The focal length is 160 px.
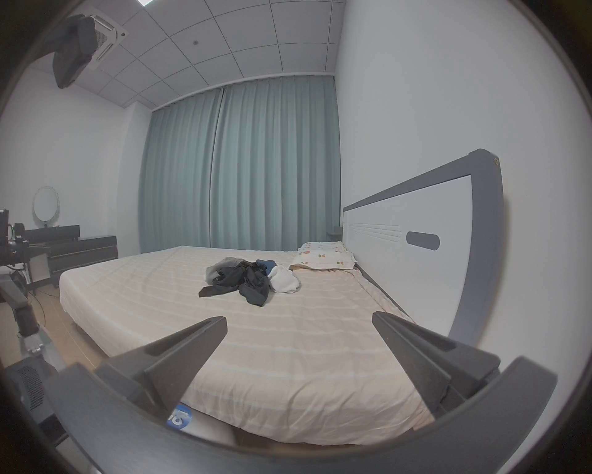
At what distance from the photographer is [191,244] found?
2.06 m

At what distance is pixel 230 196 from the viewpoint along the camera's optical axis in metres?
1.95

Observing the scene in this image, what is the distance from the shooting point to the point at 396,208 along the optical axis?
0.52 metres

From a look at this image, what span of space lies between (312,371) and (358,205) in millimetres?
1007

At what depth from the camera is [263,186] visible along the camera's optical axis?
191.4 centimetres

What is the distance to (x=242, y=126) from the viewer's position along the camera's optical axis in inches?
72.81

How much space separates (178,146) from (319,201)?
233.5cm

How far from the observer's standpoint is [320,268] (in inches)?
38.82

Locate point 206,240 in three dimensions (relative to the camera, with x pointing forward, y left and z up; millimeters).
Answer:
(2030, 1226, -39)

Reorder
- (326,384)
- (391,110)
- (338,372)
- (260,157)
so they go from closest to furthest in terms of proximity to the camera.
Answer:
(326,384) → (338,372) → (391,110) → (260,157)

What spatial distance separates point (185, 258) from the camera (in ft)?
3.89

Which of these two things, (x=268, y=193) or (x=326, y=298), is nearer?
(x=326, y=298)

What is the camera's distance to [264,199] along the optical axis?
1931mm

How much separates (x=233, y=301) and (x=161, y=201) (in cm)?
251.3

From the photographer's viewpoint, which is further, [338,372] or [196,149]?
[196,149]

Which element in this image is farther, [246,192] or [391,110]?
[246,192]

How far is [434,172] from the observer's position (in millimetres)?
303

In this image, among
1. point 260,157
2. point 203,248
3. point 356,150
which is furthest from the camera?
point 260,157

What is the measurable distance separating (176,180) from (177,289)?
2.15 meters

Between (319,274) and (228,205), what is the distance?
5.178 ft

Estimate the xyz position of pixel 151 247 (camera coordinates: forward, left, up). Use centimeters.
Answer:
(214.9, 245.5, -16.9)

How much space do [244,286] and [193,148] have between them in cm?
235.1

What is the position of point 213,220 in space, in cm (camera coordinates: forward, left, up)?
(199.9, 109.0, 23.0)
